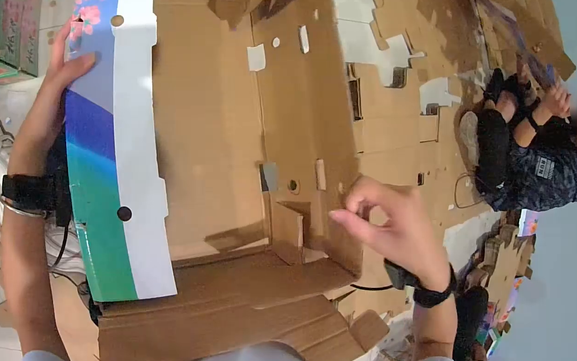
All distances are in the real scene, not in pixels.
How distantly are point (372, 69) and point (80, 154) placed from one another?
0.671 meters

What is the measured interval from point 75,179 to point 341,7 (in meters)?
0.723

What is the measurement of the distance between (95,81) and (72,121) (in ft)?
0.154

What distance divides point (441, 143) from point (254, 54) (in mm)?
776

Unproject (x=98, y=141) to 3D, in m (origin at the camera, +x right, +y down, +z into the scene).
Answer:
(-0.179, -0.032, 0.222)

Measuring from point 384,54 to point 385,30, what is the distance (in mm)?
83

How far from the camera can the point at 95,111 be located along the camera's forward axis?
0.722 ft

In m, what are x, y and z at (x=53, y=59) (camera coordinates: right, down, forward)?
(-0.238, -0.116, 0.194)

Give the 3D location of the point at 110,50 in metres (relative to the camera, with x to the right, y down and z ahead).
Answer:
(-0.176, -0.126, 0.219)

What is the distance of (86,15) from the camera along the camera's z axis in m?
0.200

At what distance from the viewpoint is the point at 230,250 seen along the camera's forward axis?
0.380m

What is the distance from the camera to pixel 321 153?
0.359 meters

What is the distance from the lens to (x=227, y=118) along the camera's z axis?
37.5 centimetres

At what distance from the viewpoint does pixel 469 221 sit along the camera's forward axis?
47.83 inches

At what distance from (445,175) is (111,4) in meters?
1.073

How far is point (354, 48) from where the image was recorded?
67.4cm

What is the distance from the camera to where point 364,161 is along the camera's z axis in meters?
0.702

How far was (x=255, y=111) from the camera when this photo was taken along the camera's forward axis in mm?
390
